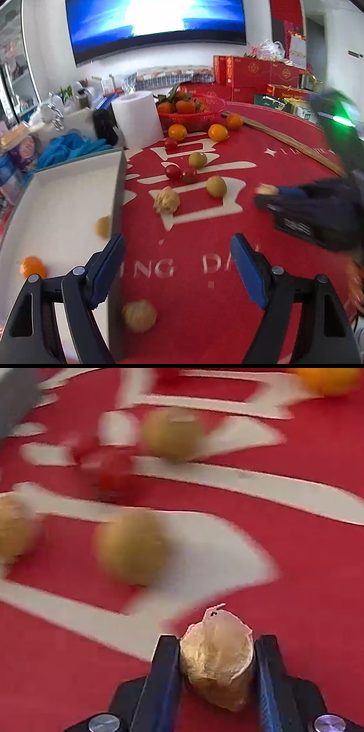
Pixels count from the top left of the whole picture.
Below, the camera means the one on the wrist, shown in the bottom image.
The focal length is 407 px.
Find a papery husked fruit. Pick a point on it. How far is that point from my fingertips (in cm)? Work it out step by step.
Where the fingertips would meet: at (221, 655), depth ≈ 12.9 cm
Papery husked fruit: at (217, 667), depth ≈ 10.3 cm
Ahead = object depth - fingertip depth = 10.3 - 12.9 = -2.6 cm
Right of the fingertips ≈ -0.1 cm
Down from the fingertips ≈ -0.4 cm
Distance = √(ahead² + right² + down²) = √((-2.6)² + (-0.1)² + (-0.4)²) = 2.6 cm
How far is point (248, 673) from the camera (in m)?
0.105
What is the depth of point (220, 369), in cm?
23.3
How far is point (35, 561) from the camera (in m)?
0.161
